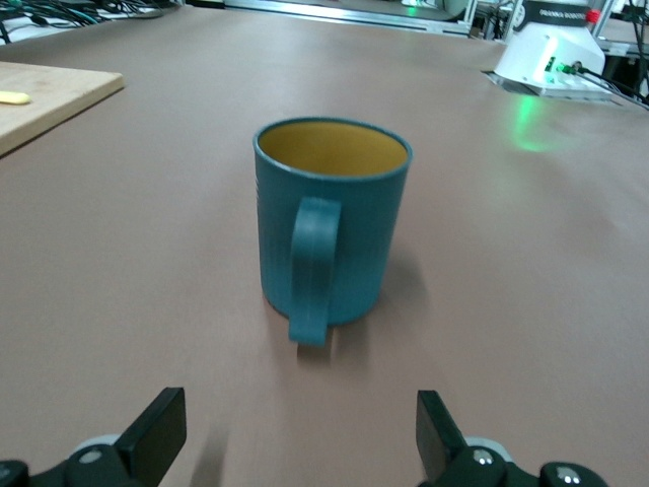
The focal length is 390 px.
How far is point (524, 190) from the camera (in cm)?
39.9
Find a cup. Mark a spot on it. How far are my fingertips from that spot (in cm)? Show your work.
Where the fingertips would meet: pixel (302, 396), depth ≈ 16.4 cm
Cup: pixel (331, 224), depth ≈ 16.2 cm
Forward = object depth - fingertip depth = 16.2 - 16.4 = -0.2 cm
Right of the fingertips ≈ 1.2 cm
Down from the fingertips ≈ -7.2 cm
Distance = √(forward² + right² + down²) = √((-0.2)² + 1.2² + (-7.2)²) = 7.3 cm
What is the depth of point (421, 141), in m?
0.489
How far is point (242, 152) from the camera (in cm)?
41.5
